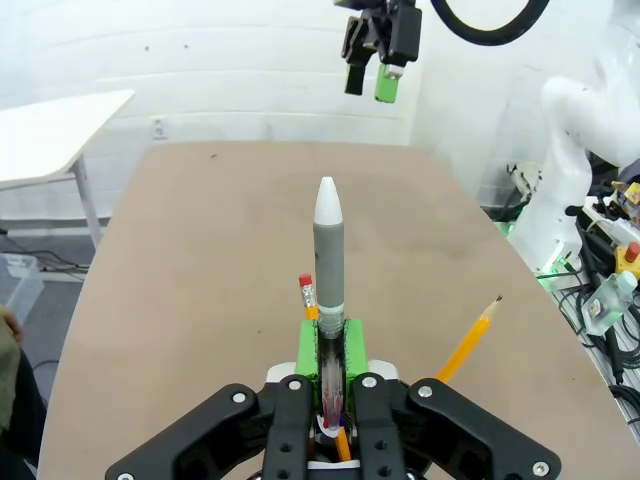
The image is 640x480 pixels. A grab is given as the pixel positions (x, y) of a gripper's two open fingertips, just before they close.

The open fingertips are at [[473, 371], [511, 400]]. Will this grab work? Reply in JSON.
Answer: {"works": false, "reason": "misses"}

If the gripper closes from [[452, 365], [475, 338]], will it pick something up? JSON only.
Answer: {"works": false, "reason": "too_narrow"}

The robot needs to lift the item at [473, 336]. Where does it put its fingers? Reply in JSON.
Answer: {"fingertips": [[445, 337], [483, 365]]}

